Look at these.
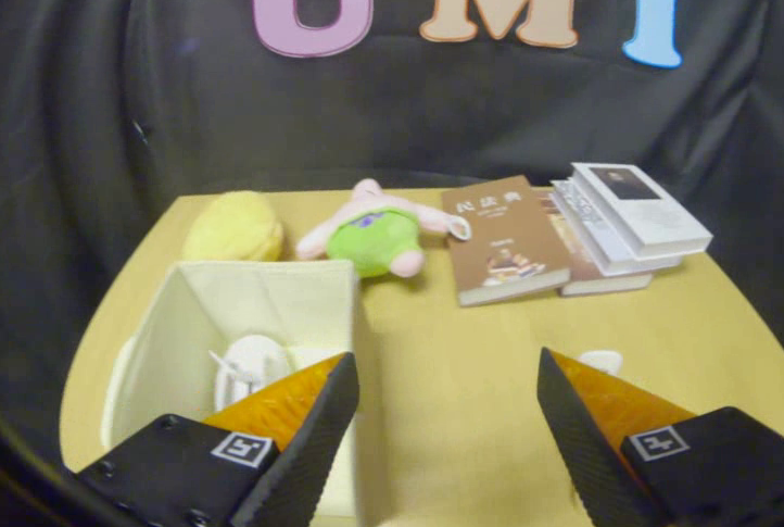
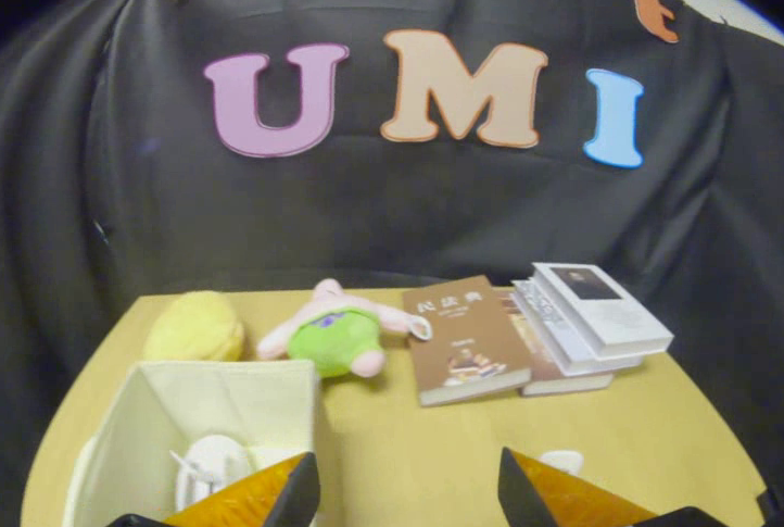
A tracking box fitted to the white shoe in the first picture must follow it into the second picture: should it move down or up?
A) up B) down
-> B
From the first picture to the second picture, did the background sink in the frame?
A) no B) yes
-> B
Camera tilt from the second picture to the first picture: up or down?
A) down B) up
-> A
